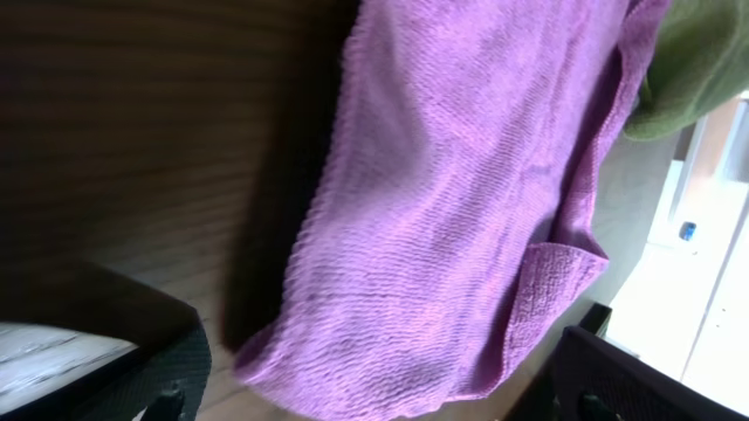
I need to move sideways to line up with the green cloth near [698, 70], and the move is 268 mm right.
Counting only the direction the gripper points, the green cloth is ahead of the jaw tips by 263 mm.
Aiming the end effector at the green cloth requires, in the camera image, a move up.
